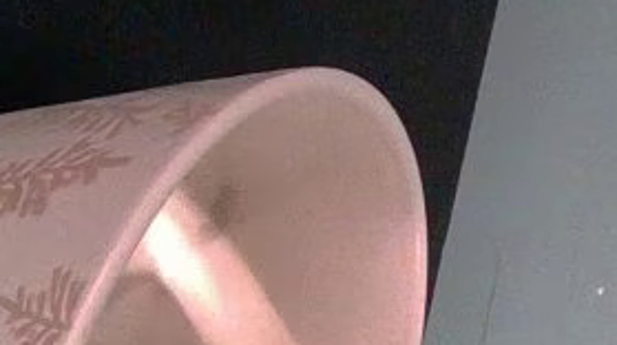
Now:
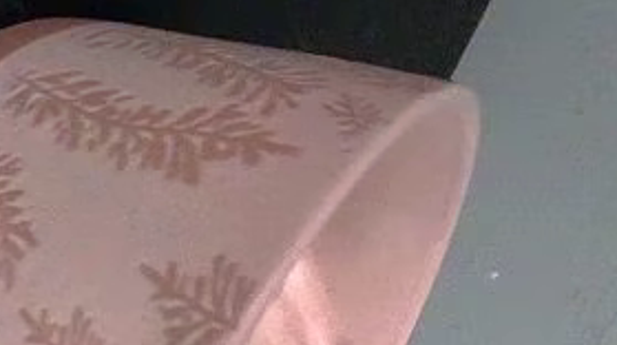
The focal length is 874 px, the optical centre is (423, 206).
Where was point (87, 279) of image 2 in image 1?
out of view
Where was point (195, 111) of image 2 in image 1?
[52, 153]
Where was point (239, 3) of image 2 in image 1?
[183, 72]
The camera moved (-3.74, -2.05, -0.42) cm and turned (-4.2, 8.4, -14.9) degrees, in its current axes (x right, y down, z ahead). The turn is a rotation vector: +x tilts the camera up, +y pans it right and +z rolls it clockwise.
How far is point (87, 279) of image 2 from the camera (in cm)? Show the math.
Match in image 1: out of view, so can't triangulate
Estimated depth ≈ 11.1 cm
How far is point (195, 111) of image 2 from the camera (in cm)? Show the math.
Match in image 1: (52, 153)
Lens distortion: small
Without the rotation = (52, 153) rotated by (4.2, -8.4, 14.9) degrees = (-76, -38)
Parallax in x = -76 − 195 = -271 px
Pixels from centre = -76 − 423 = -499 px
Depth = (focal length × move right − pixels from centre × move ahead) / parallax = (874 × (-3.74) − (-499) × (-0.42)) / (-271) = (-3268.76 − 209.58) / (-271) = -3478.34 / (-271) = 12.8 cm
